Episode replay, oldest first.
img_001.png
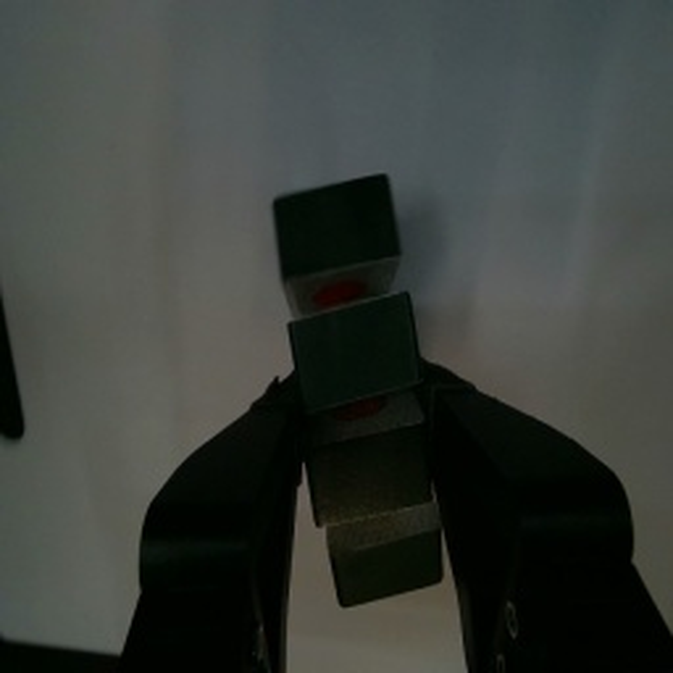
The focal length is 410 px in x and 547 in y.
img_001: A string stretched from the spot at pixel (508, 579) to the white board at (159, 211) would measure 0.157 m.
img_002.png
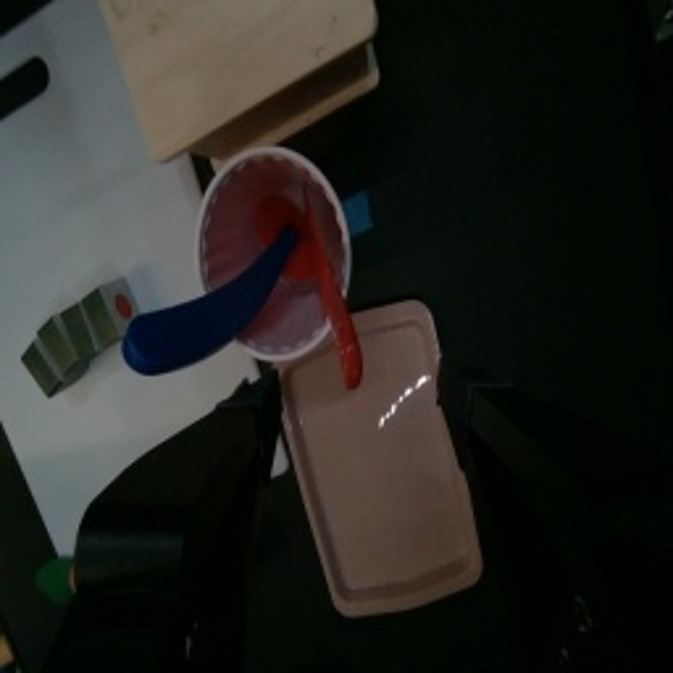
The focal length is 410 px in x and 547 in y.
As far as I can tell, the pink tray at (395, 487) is 0.387 m from the camera.
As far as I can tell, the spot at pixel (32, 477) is 0.414 m from the camera.
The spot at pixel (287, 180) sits 0.290 m from the camera.
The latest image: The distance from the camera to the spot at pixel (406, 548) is 0.397 m.
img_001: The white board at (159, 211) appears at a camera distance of 0.167 m.
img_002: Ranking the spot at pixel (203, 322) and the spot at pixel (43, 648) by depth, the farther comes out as the spot at pixel (43, 648).
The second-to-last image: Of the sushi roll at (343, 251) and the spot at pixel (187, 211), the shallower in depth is the sushi roll at (343, 251).
